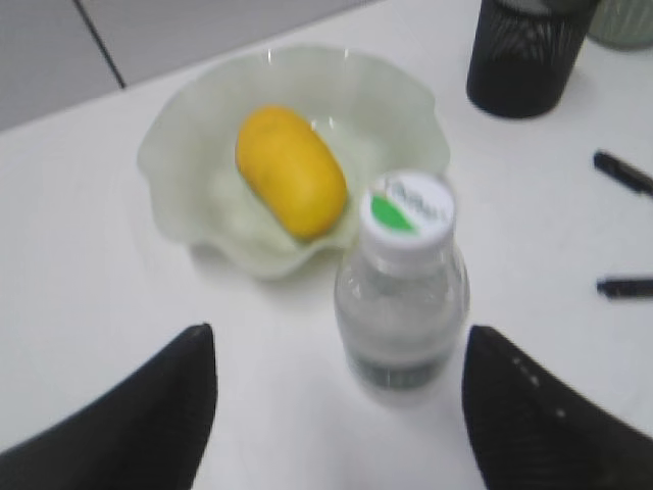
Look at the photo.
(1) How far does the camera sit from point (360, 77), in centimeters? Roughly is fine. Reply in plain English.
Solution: From where the picture was taken, point (360, 77) is about 39 cm away.
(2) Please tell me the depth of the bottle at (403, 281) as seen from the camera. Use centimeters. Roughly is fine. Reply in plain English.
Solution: The distance from the camera to the bottle at (403, 281) is 18 cm.
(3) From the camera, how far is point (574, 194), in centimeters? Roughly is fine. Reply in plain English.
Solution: The distance between the lens and point (574, 194) is 36 cm.
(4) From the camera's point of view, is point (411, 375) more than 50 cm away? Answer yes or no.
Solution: no
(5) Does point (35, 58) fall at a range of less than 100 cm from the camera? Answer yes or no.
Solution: yes
